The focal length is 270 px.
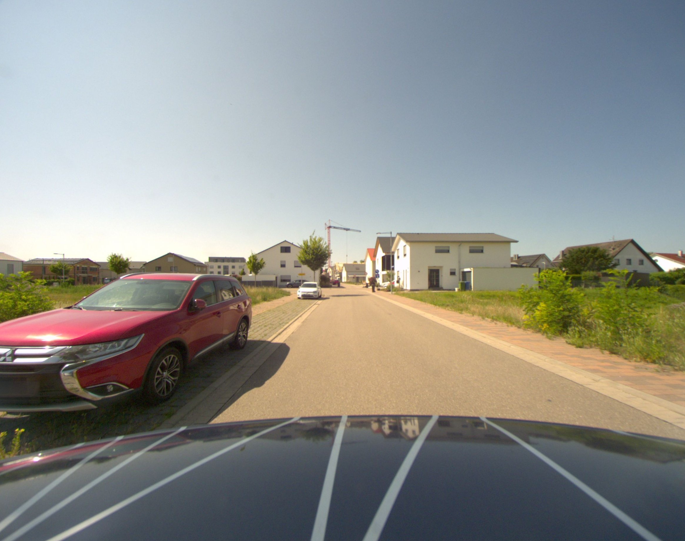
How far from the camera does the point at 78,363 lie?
8.46 feet

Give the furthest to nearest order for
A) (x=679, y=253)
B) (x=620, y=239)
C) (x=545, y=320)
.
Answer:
1. (x=679, y=253)
2. (x=620, y=239)
3. (x=545, y=320)

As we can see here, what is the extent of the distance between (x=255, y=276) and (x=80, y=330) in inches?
1884

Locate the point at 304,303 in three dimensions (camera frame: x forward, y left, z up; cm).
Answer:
(1936, 275, -240)

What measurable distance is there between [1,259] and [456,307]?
8664cm

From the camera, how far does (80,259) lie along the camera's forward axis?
76.6 meters

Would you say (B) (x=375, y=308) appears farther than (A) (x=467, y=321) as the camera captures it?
Yes

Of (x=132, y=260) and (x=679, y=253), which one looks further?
(x=679, y=253)

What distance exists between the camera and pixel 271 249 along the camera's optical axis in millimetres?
52617

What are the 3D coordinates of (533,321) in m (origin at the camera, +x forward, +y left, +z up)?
(7.67, -5.55, -1.47)

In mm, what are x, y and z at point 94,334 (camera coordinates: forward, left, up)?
(3081, 2834, -735)

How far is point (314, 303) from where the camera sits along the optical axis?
1930 centimetres

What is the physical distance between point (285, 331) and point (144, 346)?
235 inches

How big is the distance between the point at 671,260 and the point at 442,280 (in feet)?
276

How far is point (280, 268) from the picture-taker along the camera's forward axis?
52617 mm

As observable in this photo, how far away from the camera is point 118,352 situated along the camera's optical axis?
2829mm

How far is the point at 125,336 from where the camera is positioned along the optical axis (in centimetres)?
310

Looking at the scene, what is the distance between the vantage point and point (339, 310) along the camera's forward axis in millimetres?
14325

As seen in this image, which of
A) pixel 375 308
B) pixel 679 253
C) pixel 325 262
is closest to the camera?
pixel 375 308

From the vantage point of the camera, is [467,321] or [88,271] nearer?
[467,321]

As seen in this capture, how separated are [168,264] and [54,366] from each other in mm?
88438

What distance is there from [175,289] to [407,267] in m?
29.6

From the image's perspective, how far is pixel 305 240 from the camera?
2915 centimetres
